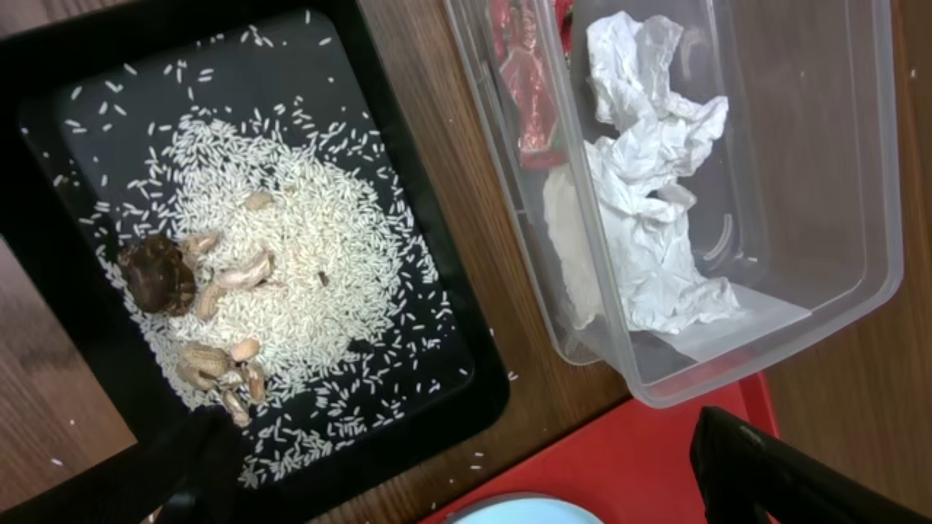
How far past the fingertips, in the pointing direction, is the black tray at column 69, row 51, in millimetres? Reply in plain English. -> In the gripper's forward direction, the gap from the tips to the black tray at column 69, row 51 measures 179 mm.
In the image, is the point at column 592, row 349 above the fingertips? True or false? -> True.
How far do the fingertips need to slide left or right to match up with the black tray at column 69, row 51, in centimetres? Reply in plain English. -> To be in line with the black tray at column 69, row 51, the fingertips should slide 19.4 cm to the left.
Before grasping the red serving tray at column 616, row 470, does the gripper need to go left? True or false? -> false
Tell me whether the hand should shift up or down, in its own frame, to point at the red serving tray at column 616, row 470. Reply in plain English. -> In the end effector's frame, pointing straight at the red serving tray at column 616, row 470 requires the gripper to move down.
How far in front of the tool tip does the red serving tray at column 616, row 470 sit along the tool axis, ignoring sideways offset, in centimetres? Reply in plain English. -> Projected onto the approach axis, the distance from the fingertips to the red serving tray at column 616, row 470 comes to 18.9 cm.
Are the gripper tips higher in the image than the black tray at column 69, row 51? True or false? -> False.
